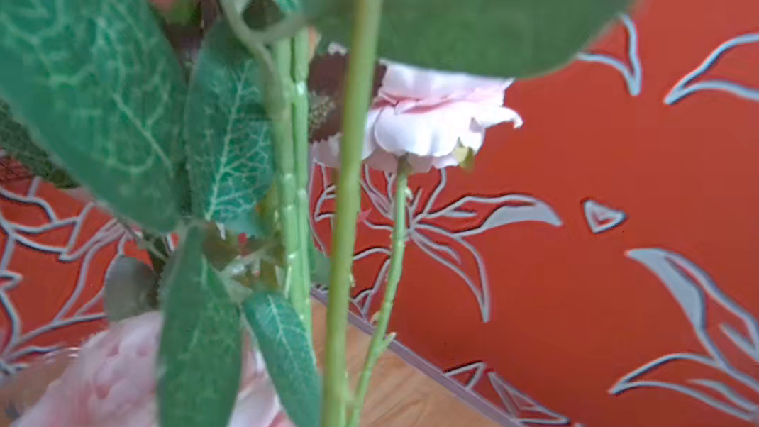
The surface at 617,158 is 0.309 meters above the table.
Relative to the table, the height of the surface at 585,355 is 0.087 meters.
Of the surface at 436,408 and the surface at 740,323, the surface at 436,408 is lower.
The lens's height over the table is 0.431 meters.
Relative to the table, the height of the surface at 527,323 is 0.088 meters.
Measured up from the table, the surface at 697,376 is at 0.127 meters.
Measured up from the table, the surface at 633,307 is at 0.167 meters.
